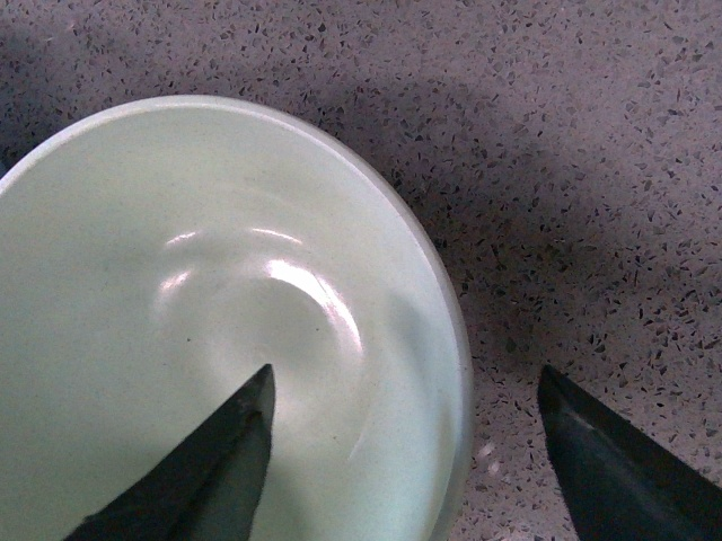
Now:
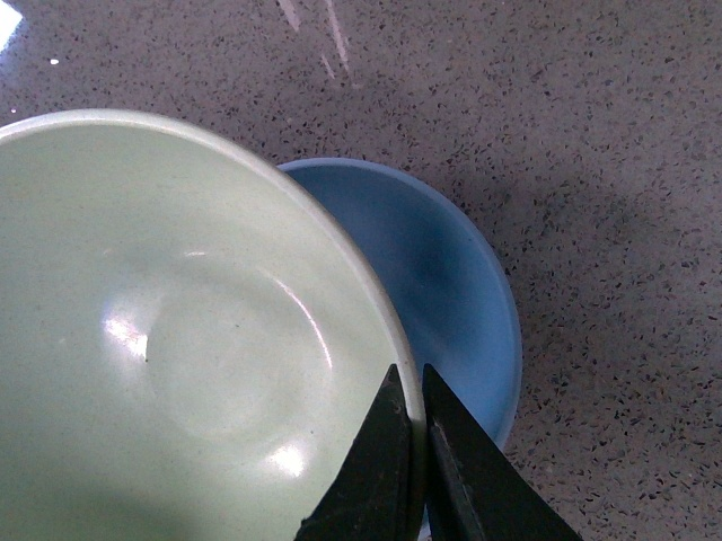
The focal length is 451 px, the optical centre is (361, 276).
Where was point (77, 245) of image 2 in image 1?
out of view
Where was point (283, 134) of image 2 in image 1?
out of view
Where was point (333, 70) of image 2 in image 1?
out of view
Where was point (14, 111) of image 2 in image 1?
out of view
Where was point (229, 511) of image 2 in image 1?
out of view
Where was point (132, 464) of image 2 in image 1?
out of view
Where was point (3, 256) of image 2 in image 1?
out of view
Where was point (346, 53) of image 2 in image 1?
out of view
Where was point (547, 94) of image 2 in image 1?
out of view
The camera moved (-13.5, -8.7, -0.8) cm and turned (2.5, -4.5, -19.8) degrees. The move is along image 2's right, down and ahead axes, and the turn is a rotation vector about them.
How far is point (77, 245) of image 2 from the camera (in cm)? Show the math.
In image 1: out of view, so can't triangulate
Depth by eye ≈ 12.7 cm
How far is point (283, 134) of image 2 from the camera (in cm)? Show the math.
In image 1: out of view, so can't triangulate
Depth by eye ≈ 22.4 cm
